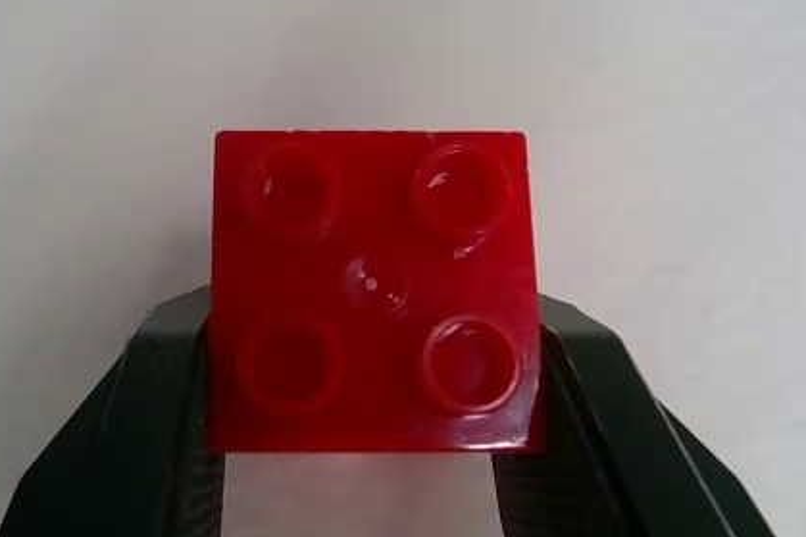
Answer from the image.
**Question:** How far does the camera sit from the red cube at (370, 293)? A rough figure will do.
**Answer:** 8 centimetres

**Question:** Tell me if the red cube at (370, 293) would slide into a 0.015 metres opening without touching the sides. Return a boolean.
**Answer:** false

